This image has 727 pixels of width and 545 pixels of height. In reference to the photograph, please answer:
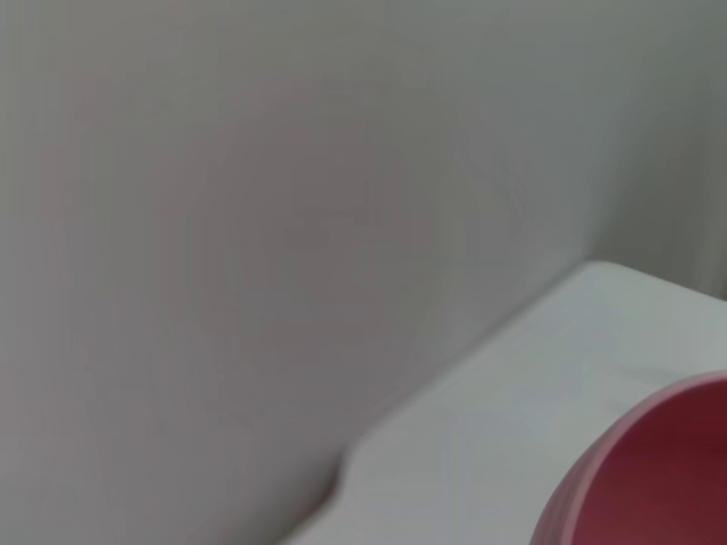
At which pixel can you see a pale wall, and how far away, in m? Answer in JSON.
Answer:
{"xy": [227, 227], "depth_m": 0.331}

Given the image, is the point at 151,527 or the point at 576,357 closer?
the point at 151,527

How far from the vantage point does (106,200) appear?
11.04 inches

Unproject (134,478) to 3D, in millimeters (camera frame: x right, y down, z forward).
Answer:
(-107, 98, 337)

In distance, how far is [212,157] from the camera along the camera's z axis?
31.2 cm

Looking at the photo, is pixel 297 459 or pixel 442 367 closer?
pixel 297 459

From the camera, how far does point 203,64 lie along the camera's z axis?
11.58 inches

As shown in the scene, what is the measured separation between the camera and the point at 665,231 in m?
0.867

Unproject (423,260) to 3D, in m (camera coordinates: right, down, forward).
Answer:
(0.046, -0.010, 0.469)

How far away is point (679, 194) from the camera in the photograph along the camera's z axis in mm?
867

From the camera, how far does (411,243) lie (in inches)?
17.79

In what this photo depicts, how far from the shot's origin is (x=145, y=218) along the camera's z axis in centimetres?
29.6

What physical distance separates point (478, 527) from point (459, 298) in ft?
0.568

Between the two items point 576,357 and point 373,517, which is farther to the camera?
point 576,357

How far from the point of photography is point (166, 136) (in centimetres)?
29.2

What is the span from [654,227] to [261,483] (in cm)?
62.0

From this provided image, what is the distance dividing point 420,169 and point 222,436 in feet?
0.655

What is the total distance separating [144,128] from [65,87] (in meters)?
0.036
